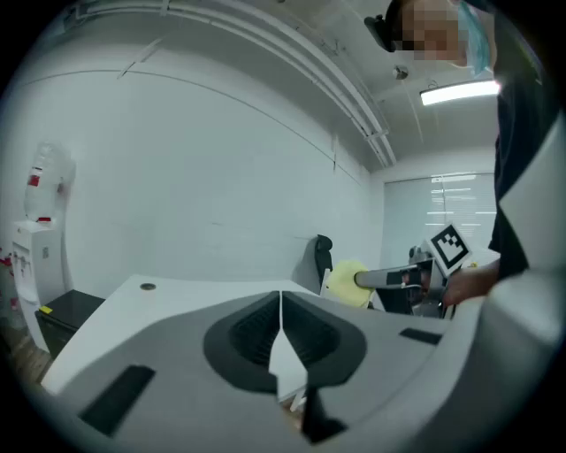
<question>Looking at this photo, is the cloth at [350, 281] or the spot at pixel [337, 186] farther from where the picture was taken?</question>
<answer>The spot at pixel [337, 186].</answer>
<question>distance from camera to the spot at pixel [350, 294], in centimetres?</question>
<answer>20.7 centimetres.</answer>
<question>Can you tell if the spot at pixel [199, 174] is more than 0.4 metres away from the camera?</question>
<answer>Yes.</answer>
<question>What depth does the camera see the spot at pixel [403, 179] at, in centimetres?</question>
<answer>180.1 centimetres.</answer>
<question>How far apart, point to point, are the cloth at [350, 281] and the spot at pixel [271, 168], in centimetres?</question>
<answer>106.7 centimetres.</answer>
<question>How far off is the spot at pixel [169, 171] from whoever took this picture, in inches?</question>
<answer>25.6 inches.</answer>
